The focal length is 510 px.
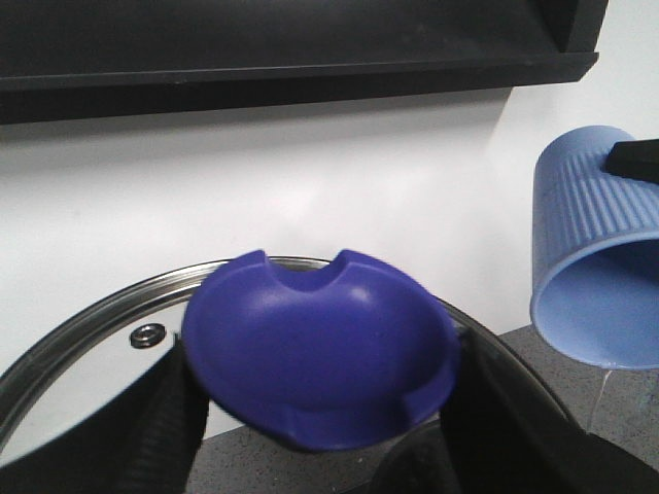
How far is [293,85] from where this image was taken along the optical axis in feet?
0.99

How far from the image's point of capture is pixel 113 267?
35.0 centimetres

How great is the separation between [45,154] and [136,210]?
0.06 meters

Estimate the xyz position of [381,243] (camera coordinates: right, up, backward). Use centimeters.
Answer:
(4.6, -1.5, -45.7)

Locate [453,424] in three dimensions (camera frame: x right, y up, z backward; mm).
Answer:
(26, -42, -108)

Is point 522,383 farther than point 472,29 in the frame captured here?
No

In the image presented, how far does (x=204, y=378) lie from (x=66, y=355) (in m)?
0.08

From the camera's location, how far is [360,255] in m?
0.13

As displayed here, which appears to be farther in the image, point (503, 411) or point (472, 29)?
point (472, 29)

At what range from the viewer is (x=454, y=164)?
1.516 ft

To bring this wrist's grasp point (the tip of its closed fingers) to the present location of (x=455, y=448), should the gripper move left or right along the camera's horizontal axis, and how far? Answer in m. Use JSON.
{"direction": "right", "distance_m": 0.027}

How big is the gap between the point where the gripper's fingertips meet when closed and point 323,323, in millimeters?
11

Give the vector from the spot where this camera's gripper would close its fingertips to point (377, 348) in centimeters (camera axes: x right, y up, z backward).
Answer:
(1.1, 0.5, 0.1)

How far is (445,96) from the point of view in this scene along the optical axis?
429 mm

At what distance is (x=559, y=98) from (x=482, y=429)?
0.47m

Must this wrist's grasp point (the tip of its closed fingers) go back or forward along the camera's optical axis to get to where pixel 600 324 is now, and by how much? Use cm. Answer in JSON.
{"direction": "forward", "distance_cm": 11.5}

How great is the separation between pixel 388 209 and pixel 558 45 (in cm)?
18.0

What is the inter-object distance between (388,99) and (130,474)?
36.8 cm

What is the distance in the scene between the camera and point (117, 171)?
0.33m

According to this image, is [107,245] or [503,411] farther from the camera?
[107,245]

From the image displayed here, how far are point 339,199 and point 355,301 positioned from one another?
0.30 metres

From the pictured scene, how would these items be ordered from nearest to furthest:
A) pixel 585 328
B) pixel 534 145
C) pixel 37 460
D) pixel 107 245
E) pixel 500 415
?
pixel 37 460, pixel 500 415, pixel 585 328, pixel 107 245, pixel 534 145

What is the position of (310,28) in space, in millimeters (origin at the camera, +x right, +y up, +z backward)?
(-12, 121, -310)

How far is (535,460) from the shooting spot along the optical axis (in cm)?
7.3

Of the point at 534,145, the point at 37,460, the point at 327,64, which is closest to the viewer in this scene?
the point at 37,460

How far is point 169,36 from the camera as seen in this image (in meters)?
0.28

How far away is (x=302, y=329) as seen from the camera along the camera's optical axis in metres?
0.12
